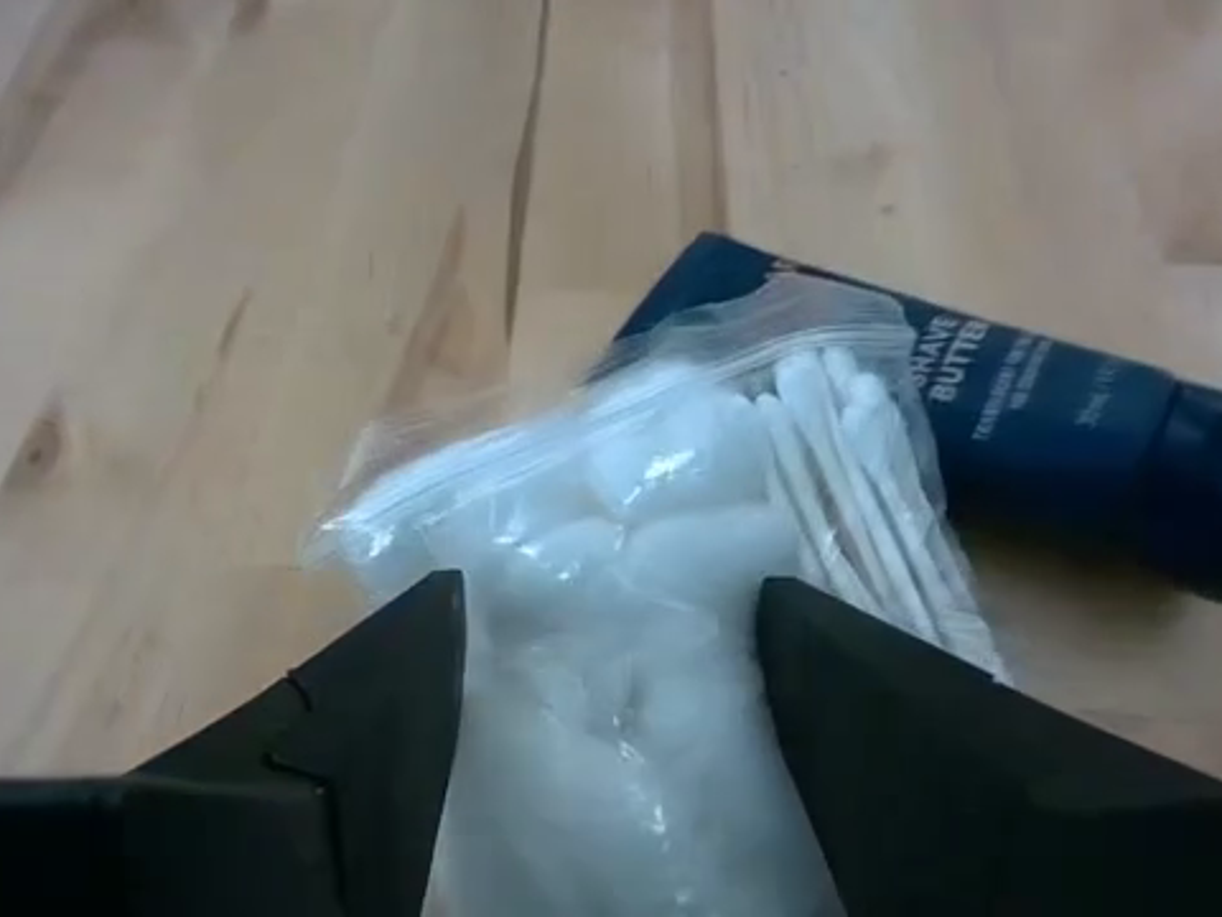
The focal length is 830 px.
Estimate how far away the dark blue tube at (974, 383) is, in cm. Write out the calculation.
True size ≈ 2.5 cm
Edge pixels: (944, 481), (993, 325)
Apparent size = √((993 - 944)² + (481 - 325)²) = 164 px
Distance = focal length · true size / apparent size = 830 · 2.5 / 164 = 12.7 cm
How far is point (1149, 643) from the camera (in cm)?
12.2
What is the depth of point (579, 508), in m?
0.109
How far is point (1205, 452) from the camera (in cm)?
10.8
